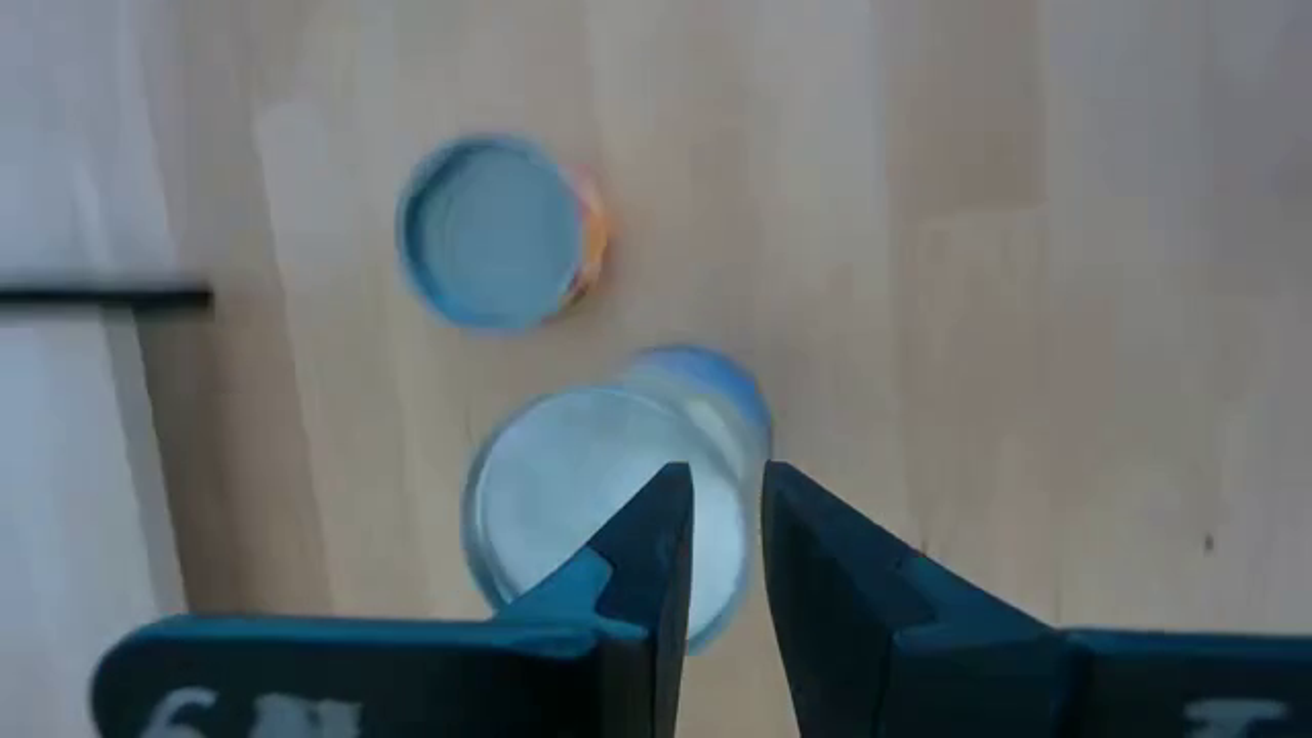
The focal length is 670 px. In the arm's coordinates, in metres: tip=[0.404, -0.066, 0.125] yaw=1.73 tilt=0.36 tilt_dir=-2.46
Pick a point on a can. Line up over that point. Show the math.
Can: at (503, 224)
Going straight down, the gripper lands at: (756, 421)
Offset right in the picture ~ -0.080 m
Offset up in the picture ~ 0.063 m
Picture right, in the arm's axes = (cos(yaw), sin(yaw)) = (cos(1.73), sin(1.73)) = (-0.159, 0.987)
Picture up, in the arm's axes = (-sin(yaw), cos(yaw)) = (-0.987, -0.159)
Move = offset right * picture right + offset up * picture up = -0.080 * (-0.159, 0.987) + 0.063 * (-0.987, -0.159) = (-0.049, -0.089) m
Target = tip + move = (0.404, -0.066) + (-0.049, -0.089) = (0.355, -0.155) m
Length of the move = sqrt((-0.049)**2 + (-0.089)**2) = 0.102 m
Lined up before the move (within 0.02 m)? 0.102 >= 0.02, so no
